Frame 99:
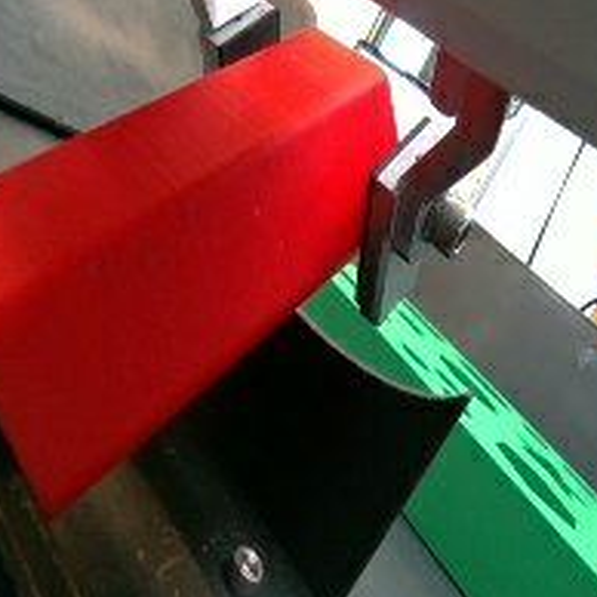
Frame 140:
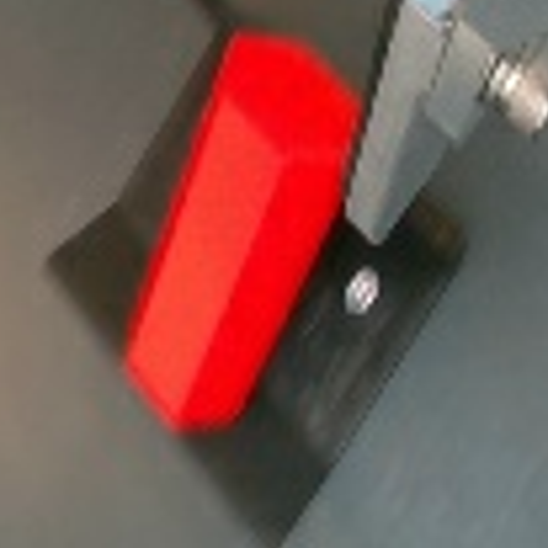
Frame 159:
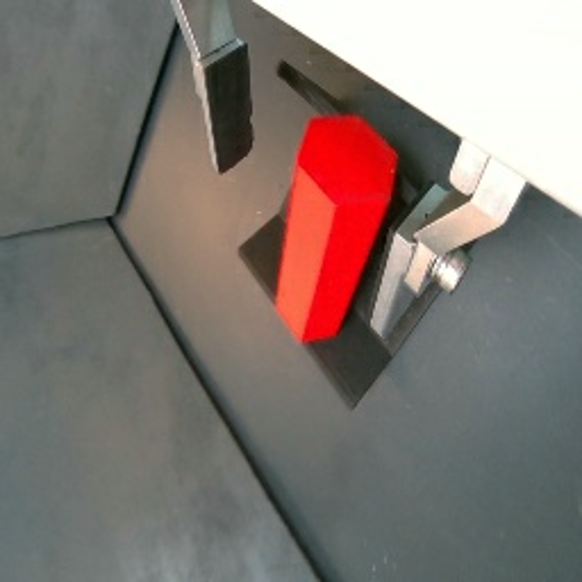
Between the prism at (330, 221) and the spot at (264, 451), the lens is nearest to the prism at (330, 221).
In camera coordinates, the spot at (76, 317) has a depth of 37 centimetres.
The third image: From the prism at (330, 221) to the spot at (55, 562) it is 31 centimetres.
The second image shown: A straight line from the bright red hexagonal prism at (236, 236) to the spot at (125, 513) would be 13 centimetres long.
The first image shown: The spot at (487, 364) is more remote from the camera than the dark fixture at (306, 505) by 38 centimetres.
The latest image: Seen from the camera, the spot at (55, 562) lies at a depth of 29 centimetres.
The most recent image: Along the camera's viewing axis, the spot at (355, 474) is 27 centimetres out.
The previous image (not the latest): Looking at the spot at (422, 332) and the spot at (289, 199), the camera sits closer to the spot at (289, 199).
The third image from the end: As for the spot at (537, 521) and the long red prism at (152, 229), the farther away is the spot at (537, 521).
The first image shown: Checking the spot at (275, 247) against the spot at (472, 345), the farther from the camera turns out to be the spot at (472, 345).
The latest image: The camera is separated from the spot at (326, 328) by 23 centimetres.
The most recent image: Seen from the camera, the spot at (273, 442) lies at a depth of 31 centimetres.
